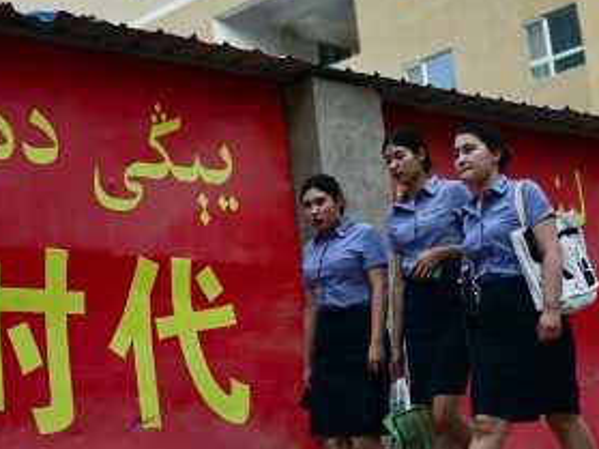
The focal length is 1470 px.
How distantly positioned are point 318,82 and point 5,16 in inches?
82.9

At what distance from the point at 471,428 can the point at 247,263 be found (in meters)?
1.63

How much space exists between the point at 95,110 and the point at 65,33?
1.35 feet

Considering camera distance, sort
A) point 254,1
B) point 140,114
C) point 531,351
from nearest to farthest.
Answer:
point 531,351 → point 140,114 → point 254,1

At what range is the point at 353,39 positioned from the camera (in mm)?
31372

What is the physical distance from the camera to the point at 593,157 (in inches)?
412

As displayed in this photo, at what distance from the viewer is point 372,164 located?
8.25 meters

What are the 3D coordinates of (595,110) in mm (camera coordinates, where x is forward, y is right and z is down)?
(23232, 4616, -1778)

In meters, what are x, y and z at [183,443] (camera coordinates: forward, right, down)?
(7.01, -0.55, 1.05)

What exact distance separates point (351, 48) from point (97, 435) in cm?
2527

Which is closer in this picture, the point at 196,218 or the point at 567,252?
the point at 567,252

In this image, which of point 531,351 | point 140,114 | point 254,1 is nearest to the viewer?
point 531,351

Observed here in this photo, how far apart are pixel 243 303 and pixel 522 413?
1.90m

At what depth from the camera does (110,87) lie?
723 cm

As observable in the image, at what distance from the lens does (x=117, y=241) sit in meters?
7.03

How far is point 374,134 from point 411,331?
1.81 m

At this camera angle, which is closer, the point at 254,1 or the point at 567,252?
the point at 567,252

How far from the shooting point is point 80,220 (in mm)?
6891

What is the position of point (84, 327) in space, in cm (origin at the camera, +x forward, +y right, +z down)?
(673, -99, 47)

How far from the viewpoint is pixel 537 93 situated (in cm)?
2428

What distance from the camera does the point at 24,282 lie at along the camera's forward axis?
6.54 meters

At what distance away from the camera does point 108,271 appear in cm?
693

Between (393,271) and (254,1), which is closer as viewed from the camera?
(393,271)
